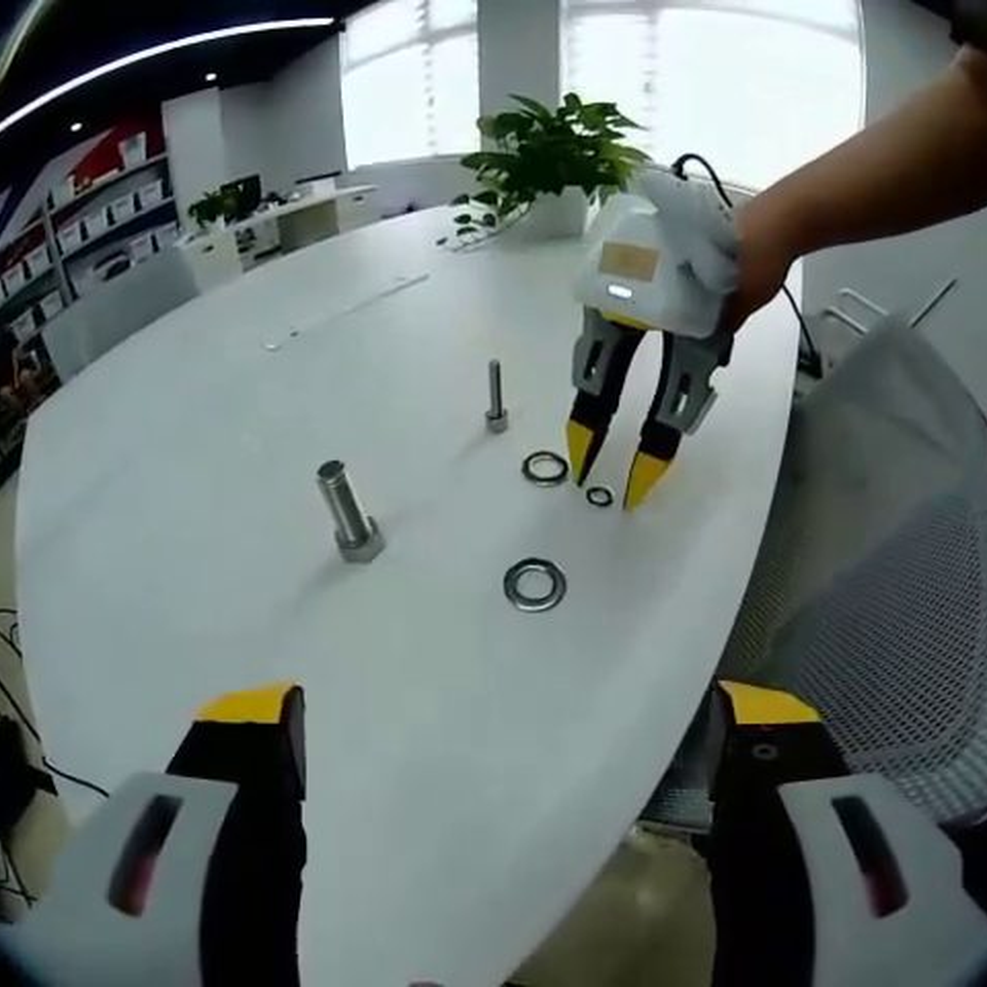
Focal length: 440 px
<question>How wide is the small steel washer at (533, 605) from the gripper's point of view in cm?</question>
<answer>3.6 centimetres.</answer>
<question>Can you tell how far the small steel washer at (533, 605) is from the camera in cm?</question>
<answer>24.3 centimetres.</answer>
